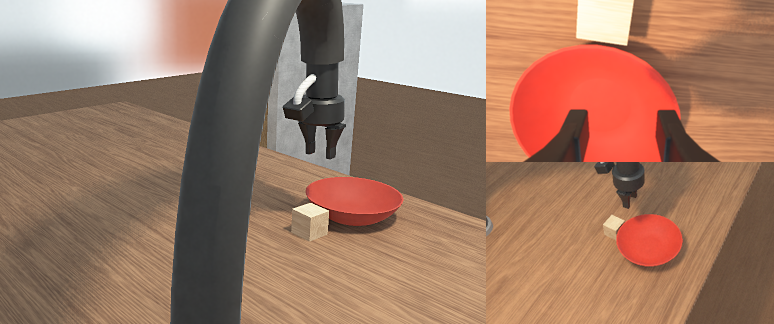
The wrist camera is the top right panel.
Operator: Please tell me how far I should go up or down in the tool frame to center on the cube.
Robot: 50 millimeters up
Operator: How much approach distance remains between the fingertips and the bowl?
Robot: 130 millimeters
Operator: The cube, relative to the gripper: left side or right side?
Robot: Left
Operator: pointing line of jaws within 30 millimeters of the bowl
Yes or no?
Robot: No
